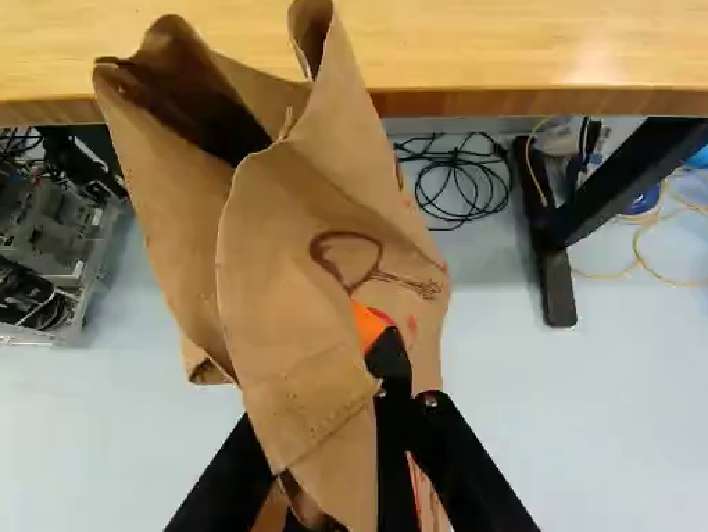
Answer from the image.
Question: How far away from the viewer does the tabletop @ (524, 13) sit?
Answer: 20.8 cm

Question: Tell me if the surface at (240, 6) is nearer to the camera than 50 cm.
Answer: yes

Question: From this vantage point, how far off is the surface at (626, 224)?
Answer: 94.0 cm

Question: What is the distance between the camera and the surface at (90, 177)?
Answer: 84.6 cm

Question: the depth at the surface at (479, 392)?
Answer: 78.6 cm

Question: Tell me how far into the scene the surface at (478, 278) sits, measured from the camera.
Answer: 89.2 cm

